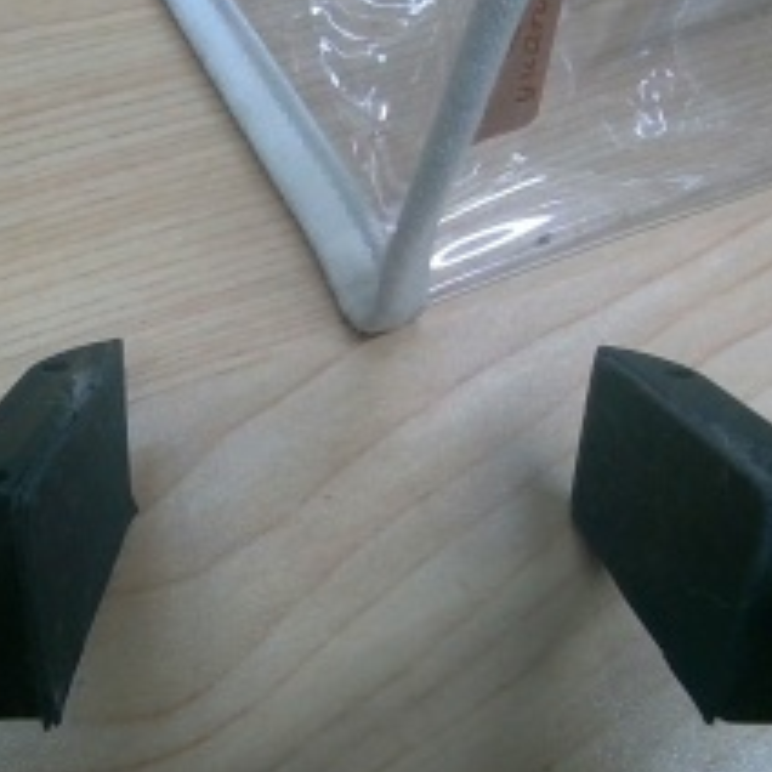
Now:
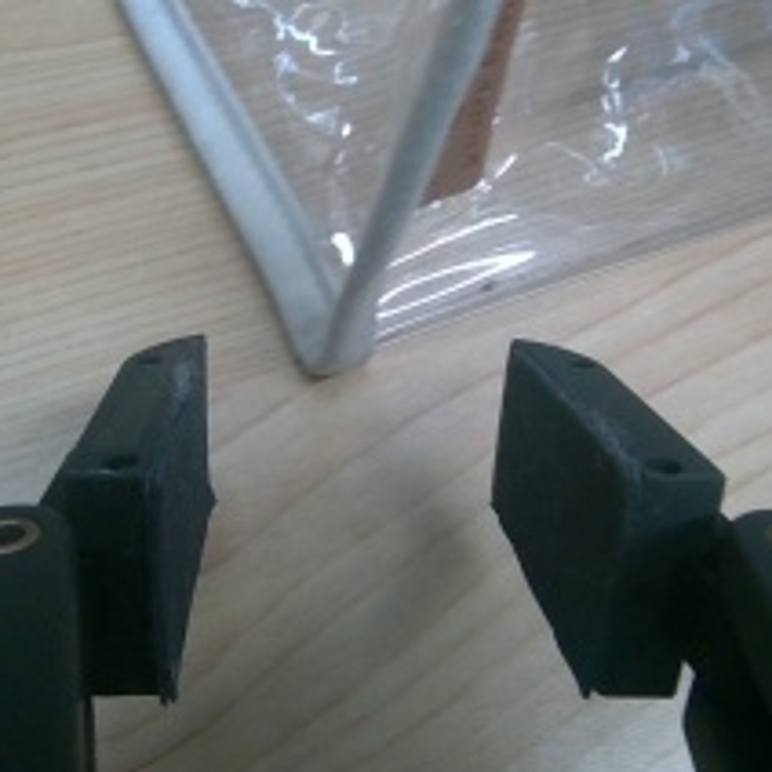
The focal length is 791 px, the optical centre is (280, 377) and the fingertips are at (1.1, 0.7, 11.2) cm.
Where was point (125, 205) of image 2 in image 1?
[160, 169]
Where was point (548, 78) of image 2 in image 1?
[593, 32]
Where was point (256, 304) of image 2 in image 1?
[300, 263]
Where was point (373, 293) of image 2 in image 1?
[423, 244]
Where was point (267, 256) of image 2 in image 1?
[310, 215]
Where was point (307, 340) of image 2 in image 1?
[354, 298]
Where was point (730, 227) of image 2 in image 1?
out of view
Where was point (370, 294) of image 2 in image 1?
[421, 246]
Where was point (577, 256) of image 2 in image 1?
[635, 208]
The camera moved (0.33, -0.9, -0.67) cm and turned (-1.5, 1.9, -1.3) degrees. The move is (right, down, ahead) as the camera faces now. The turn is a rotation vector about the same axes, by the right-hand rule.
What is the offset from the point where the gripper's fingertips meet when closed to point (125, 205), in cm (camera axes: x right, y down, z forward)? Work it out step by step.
Match in image 1: (160, 169)
Lens distortion: small
Without the rotation = (160, 169) rotated by (1.5, -1.9, 1.3) degrees = (137, 142)
Parallax in y = 142 - 205 = -63 px
Pixels from centre = 142 - 377 = -235 px
Depth = (focal length · move down - pixels from centre · move ahead) / parallax = (791 · (-0.9) - (-235) · (-0.67)) / (-63) = (-711.9 - 157.45) / (-63) = -869.35 / (-63) = 13.8 cm
Right of the camera = (x - centre x) · depth / focal length = (125 - 280) · 13.8 / 791 = -2.7 cm
Down from the camera = (y - centre y) · depth / focal length = (205 - 377) · 13.8 / 791 = -3.0 cm
Offset = (right, down, depth) - fingertips = (-2.7, -3.0, 13.8) - (1.1, 0.7, 11.2) = (-3.8, -3.7, 2.6) cm
Is that point where the fingertips would close? no
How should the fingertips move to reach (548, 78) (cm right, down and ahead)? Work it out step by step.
Match in image 1: (593, 32)
Lens distortion: small
Without the rotation = (593, 32) rotated by (1.5, -1.9, 1.3) degrees = (574, 19)
Parallax in y = 19 - 78 = -59 px
Pixels from centre = 19 - 377 = -358 px
Depth = (focal length · move down - pixels from centre · move ahead) / parallax = (791 · (-0.9) - (-358) · (-0.67)) / (-59) = (-711.9 - 239.86) / (-59) = -951.76 / (-59) = 16.1 cm
Right of the camera = (x - centre x) · depth / focal length = (548 - 280) · 16.1 / 791 = 5.5 cm
Down from the camera = (y - centre y) · depth / focal length = (78 - 377) · 16.1 / 791 = -6.1 cm
Offset = (right, down, depth) - fingertips = (5.5, -6.1, 16.1) - (1.1, 0.7, 11.2) = (4.4, -6.8, 4.9) cm
Is that point where the fingertips would close? no
